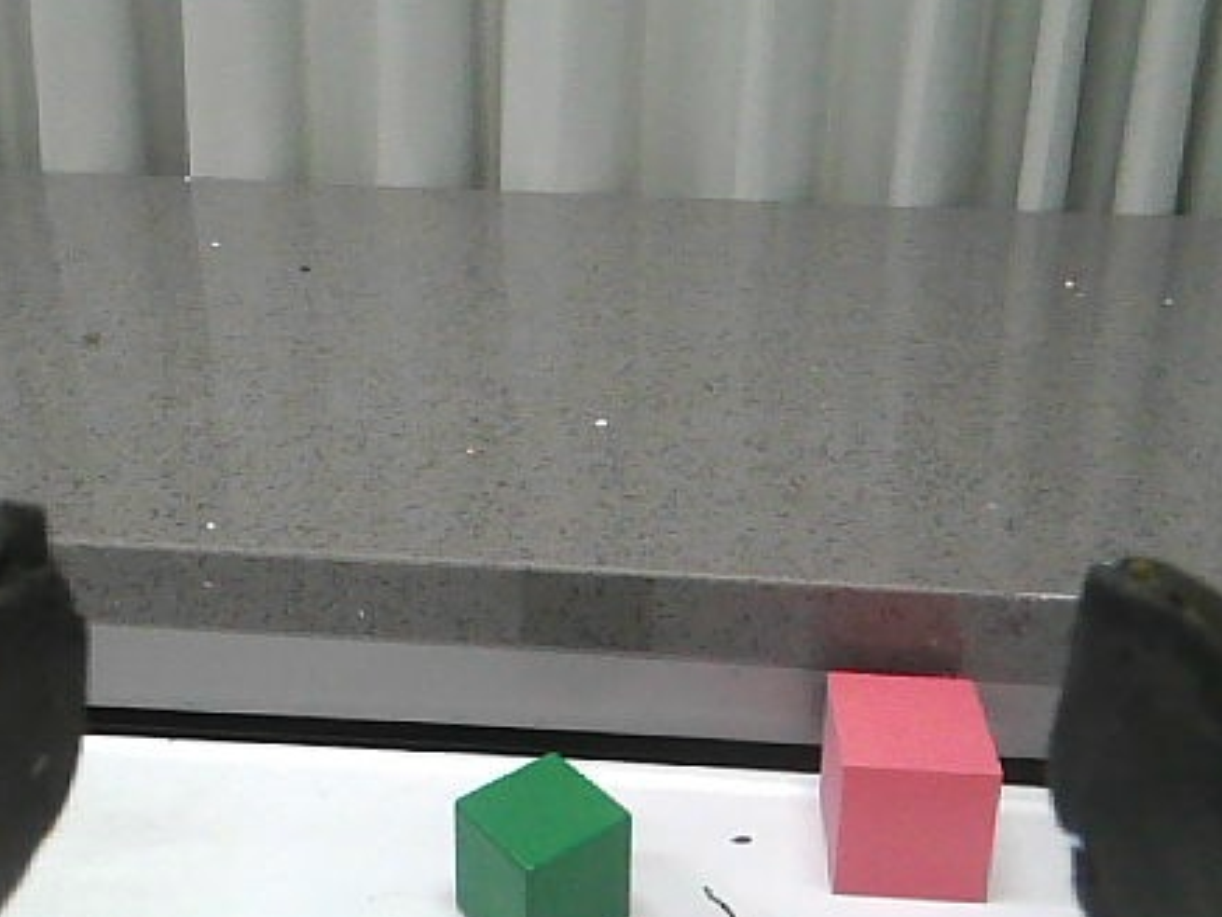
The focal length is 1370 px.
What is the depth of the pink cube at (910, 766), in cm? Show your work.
Physical size ≈ 8.2 cm
Endpoints: (904, 894), (915, 677)
Apparent size = √((915 - 904)² + (894 - 677)²) = 217 px
Depth = focal length × physical size / apparent size = 1370 × 8.2 / 217 = 51.8 cm
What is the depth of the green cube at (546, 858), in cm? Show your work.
Physical size ≈ 7.4 cm
Endpoints: (461, 910), (625, 812)
Apparent size = √((625 - 461)² + (910 - 812)²) = 191 px
Depth = focal length × physical size / apparent size = 1370 × 7.4 / 191 = 53.1 cm
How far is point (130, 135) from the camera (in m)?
1.23
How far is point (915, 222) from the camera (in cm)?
112.1
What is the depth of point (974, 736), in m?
0.53
